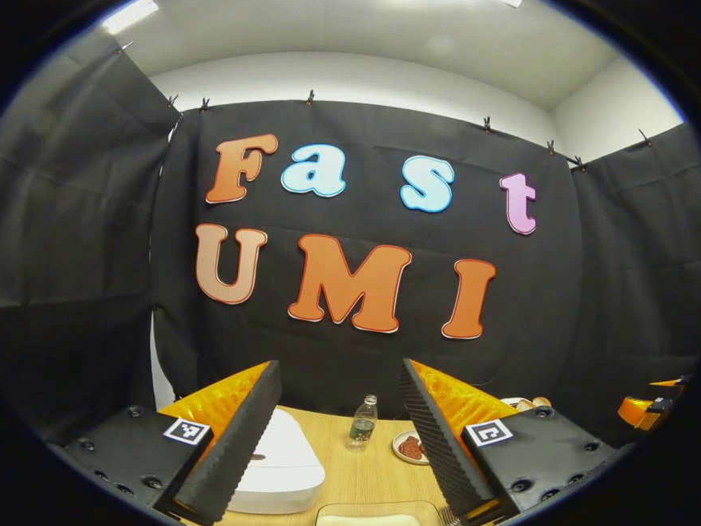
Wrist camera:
Question: Estimate how far from the lens the spot at pixel (405,182) is. Reply in plain English.
Answer: I'd estimate 0.823m.

Question: the spot at pixel (311,236) further than 1m from cam
(yes/no)
Answer: no

Question: what depth is the spot at pixel (155,227) at
Reply in plain English.
Answer: The spot at pixel (155,227) sits about 0.849m away.

Question: How far away from the viewer does the spot at pixel (328,339) sit? Reply in plain English.
Answer: It's roughly 0.811m from the lens.

Question: At what distance from the camera does the spot at pixel (146,263) appear? Reply in plain English.
Answer: It's about 0.817m away.

Question: What's the depth to the spot at pixel (356,93)? Reply in plain English.
Answer: Its depth is about 0.852m.

Question: What's the depth to the spot at pixel (171,307)? Reply in plain English.
Answer: I'd say 0.892m.

